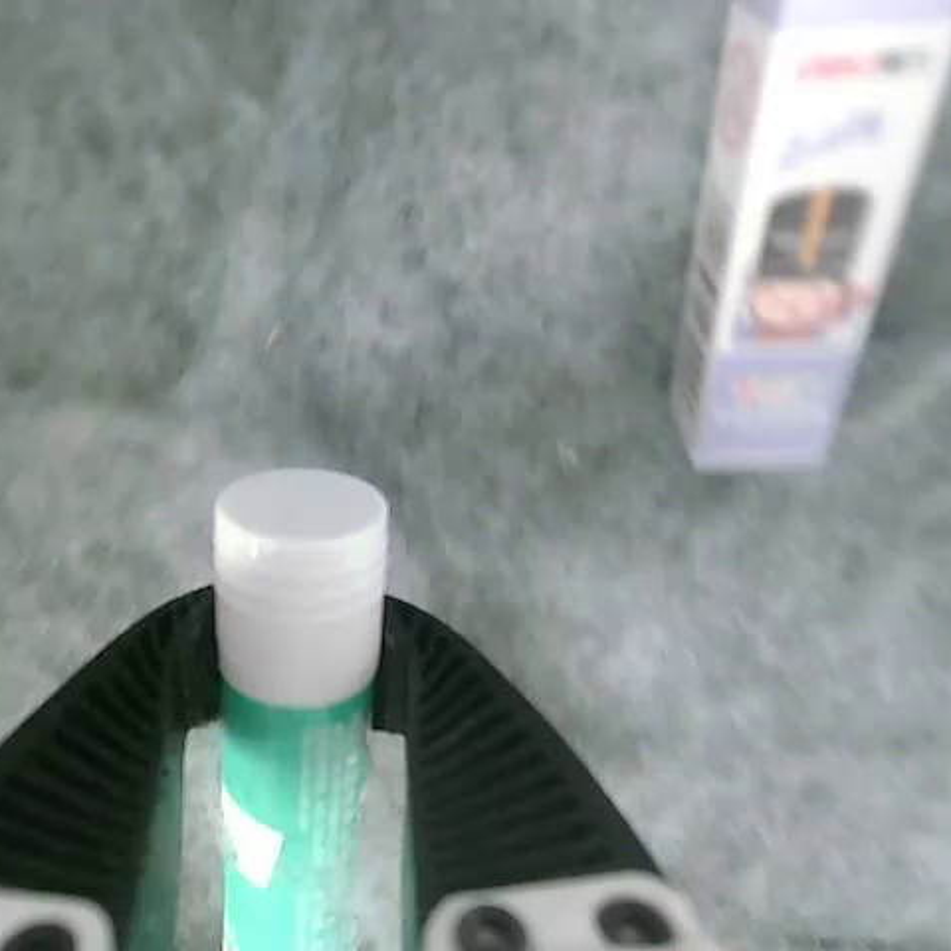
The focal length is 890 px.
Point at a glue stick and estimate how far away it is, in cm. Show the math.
Location: (310, 722)
Opposite edges: (222, 710), (369, 710)
Apparent size = 369 - 222 = 147 px
Actual size: about 1.9 cm
Depth = focal length * actual size / apparent size = 890 * 1.9 / 147 = 11.5 cm
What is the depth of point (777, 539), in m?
0.137
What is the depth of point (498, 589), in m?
0.148
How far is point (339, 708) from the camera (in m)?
0.115
